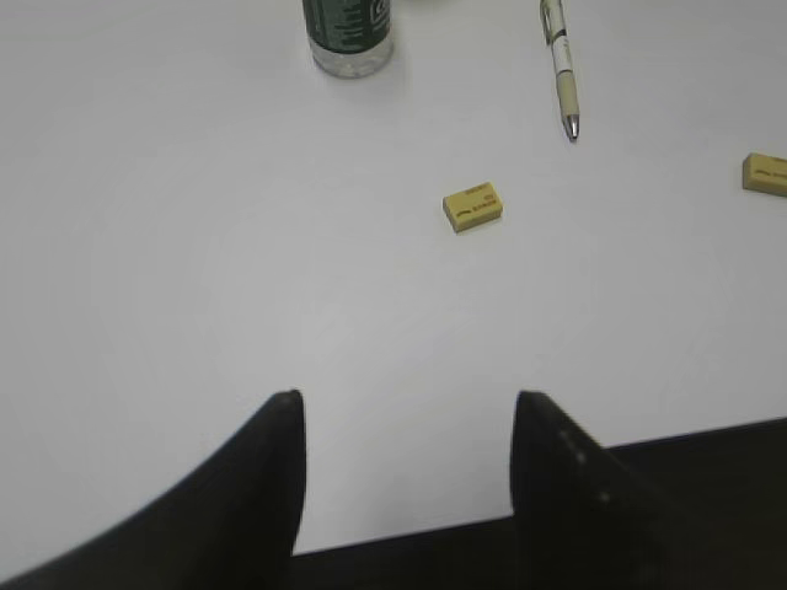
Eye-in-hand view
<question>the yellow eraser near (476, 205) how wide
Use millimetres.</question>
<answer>22 mm</answer>
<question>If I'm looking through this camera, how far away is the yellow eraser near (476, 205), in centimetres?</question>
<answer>37.1 cm</answer>
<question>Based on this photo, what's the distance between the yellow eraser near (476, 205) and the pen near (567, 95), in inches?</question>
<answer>4.4 in</answer>
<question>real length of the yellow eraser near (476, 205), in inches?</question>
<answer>1.3 in</answer>
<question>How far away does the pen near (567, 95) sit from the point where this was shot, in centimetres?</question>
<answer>41.3 cm</answer>
